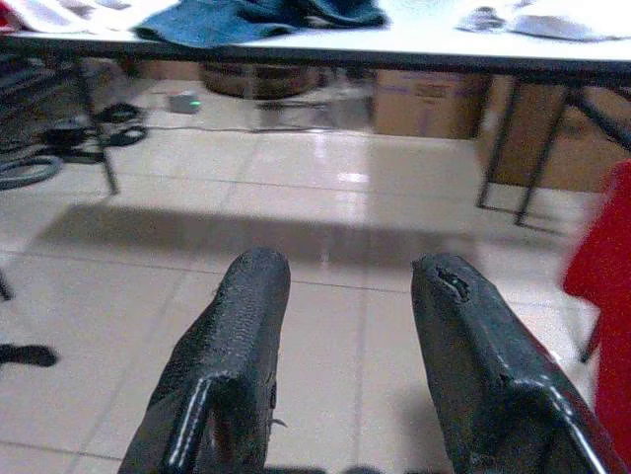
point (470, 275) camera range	8 cm
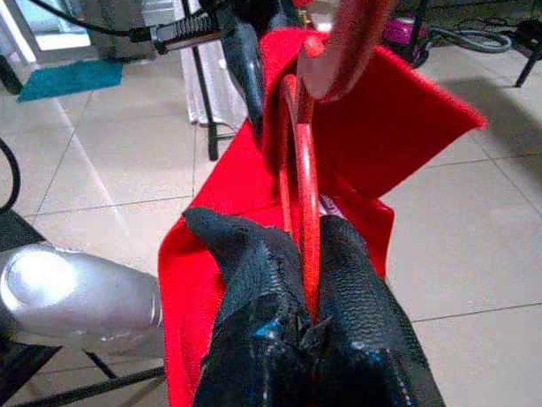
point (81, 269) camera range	33 cm
